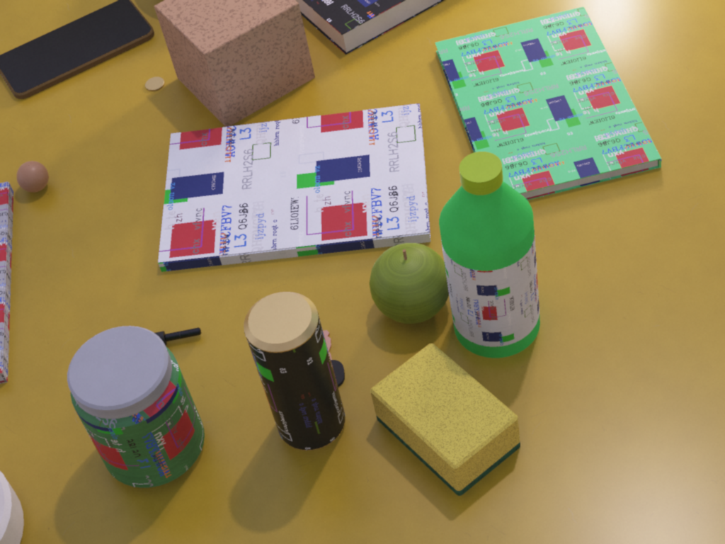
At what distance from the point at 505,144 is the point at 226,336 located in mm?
301

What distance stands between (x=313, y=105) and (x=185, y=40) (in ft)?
0.443

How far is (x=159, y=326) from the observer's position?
3.658 ft

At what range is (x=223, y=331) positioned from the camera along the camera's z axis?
43.38 inches

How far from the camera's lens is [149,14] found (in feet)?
4.562

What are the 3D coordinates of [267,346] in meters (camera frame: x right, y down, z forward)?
(-0.065, 0.051, 0.916)

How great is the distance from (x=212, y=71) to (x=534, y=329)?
0.389 metres

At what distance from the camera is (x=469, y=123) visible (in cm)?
120.3

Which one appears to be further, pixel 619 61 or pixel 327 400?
pixel 619 61

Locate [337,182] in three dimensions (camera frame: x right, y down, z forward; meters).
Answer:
(-0.022, -0.079, 1.178)

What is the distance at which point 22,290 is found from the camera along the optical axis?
116.4 centimetres

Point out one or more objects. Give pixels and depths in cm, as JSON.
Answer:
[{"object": "book", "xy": [546, 104], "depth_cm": 120.4}, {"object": "box", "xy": [236, 52], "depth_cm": 121.2}]

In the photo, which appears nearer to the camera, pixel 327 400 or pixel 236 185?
pixel 327 400

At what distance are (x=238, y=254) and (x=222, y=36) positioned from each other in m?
0.209

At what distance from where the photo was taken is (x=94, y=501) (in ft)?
3.323

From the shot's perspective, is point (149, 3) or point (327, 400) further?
point (149, 3)

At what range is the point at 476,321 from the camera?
101.6 cm

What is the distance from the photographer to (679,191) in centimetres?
113.0
